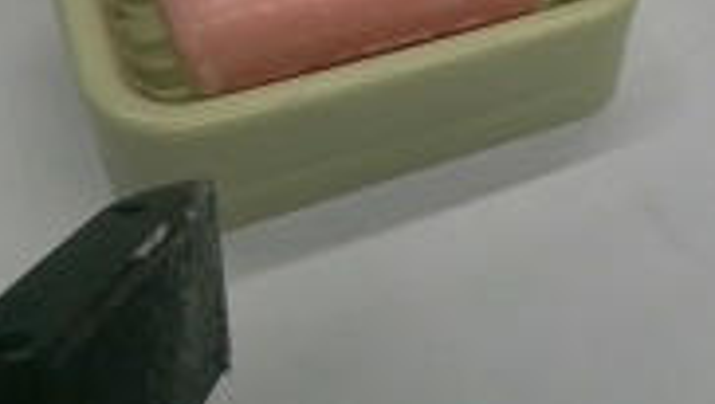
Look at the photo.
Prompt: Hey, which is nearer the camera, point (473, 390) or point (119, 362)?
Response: point (119, 362)

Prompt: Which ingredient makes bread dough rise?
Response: Yeast

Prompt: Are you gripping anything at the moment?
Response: No, I don't appear to be gripping anything.

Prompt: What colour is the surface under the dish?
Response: The surface is a pale greyish white.

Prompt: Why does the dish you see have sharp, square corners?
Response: It doesn't; its corners are rounded.

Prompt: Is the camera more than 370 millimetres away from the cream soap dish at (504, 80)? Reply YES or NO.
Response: NO

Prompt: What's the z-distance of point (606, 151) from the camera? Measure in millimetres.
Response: 194 millimetres

